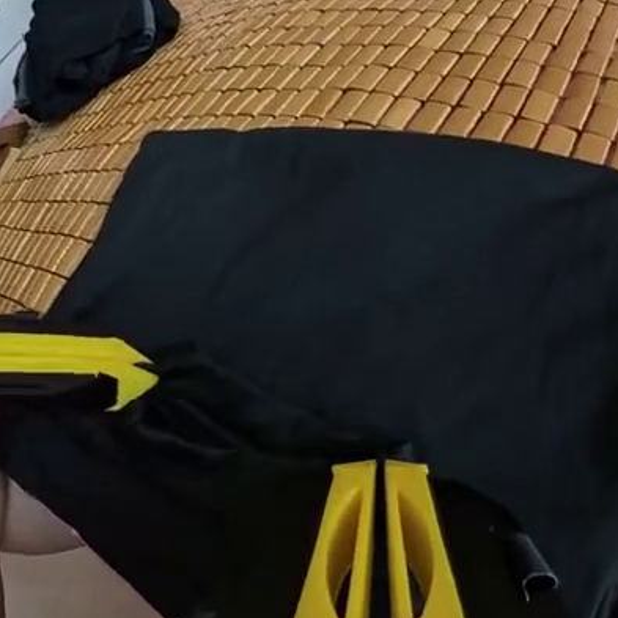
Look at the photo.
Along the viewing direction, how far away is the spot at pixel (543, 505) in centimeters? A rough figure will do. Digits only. 18
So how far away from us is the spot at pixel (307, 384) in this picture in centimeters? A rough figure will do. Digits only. 26
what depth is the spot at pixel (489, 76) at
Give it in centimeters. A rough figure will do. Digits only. 38
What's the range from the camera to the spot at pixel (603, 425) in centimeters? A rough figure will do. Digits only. 19
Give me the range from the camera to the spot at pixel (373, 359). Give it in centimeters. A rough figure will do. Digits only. 26
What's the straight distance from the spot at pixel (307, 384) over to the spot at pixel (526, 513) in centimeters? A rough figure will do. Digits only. 15
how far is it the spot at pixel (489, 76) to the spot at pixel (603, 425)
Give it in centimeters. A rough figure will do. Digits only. 34
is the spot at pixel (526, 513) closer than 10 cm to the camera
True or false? False.
